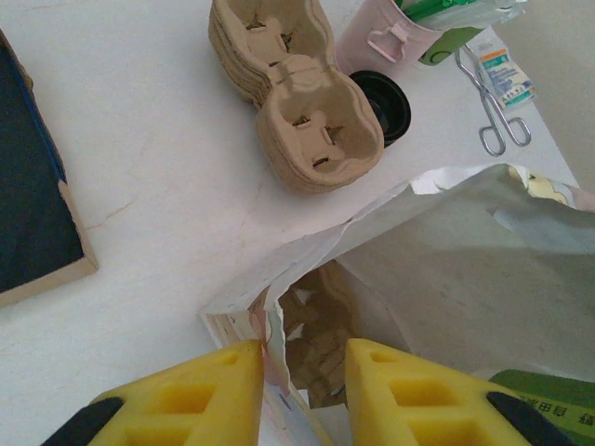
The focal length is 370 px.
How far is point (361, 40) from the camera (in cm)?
40.6
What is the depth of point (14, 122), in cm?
29.3
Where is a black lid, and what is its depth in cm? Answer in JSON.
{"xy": [389, 102], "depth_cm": 43.3}
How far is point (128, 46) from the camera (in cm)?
36.6
